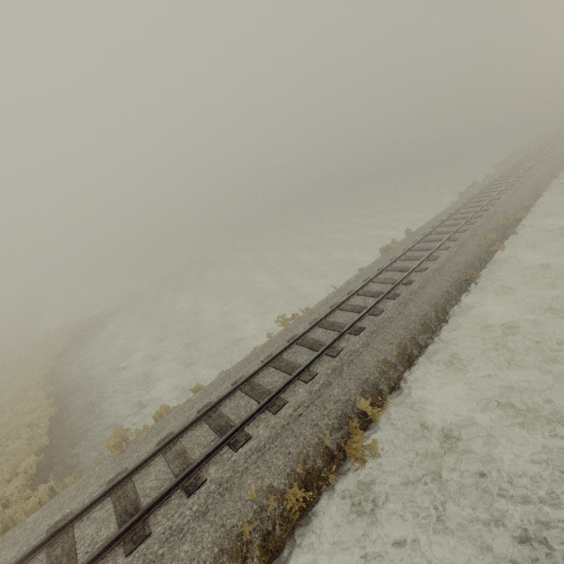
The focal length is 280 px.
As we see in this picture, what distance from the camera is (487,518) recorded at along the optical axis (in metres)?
5.47

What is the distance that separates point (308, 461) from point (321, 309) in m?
7.42

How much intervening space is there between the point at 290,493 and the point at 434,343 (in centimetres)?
699

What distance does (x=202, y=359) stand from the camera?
14477mm

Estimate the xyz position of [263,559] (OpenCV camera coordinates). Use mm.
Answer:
(-374, 5475, 5570)

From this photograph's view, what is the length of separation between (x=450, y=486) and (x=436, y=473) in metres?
0.34

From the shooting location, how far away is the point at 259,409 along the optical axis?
8336 mm

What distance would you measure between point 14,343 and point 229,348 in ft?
86.3

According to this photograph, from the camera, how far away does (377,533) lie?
226 inches

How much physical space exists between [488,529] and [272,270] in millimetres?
22402

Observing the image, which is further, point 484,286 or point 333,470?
point 484,286

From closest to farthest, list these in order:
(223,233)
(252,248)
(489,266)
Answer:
(489,266), (252,248), (223,233)

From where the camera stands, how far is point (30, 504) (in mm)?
8117

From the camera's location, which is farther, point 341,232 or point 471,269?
point 341,232

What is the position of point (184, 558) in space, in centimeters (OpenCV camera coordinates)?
(-194, 550, 561)

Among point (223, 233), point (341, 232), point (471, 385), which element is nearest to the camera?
point (471, 385)

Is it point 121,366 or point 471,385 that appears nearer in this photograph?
point 471,385

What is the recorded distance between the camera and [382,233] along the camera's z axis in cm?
2644

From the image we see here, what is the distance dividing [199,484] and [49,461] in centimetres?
779

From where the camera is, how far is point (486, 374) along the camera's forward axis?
8664 millimetres
